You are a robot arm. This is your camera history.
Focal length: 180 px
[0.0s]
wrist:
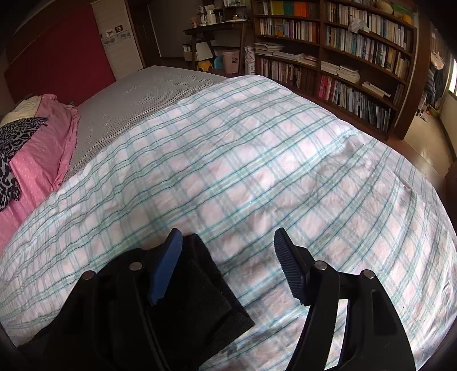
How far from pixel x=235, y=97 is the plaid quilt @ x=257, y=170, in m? 0.140 m
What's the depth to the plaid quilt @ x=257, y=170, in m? 0.173 m
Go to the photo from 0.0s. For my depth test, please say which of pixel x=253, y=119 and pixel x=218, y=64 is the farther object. Pixel x=218, y=64
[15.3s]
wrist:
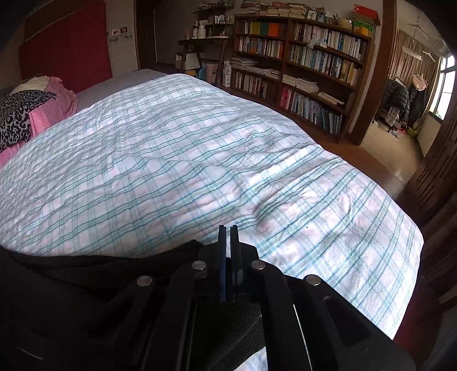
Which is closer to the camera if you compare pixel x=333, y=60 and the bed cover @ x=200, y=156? The bed cover @ x=200, y=156
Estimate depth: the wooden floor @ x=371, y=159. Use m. 1.307 m
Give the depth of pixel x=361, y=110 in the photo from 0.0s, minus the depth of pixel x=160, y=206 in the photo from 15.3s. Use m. 0.918 m
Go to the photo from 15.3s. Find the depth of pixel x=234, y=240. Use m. 0.102 m
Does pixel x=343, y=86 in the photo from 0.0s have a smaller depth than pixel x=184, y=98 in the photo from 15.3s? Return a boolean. False
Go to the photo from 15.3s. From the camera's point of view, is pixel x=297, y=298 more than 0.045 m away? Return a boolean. True
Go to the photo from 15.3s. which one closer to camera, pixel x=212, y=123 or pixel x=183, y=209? Pixel x=183, y=209
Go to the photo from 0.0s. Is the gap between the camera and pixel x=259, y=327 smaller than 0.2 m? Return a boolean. True
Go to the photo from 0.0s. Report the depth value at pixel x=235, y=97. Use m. 0.242 m
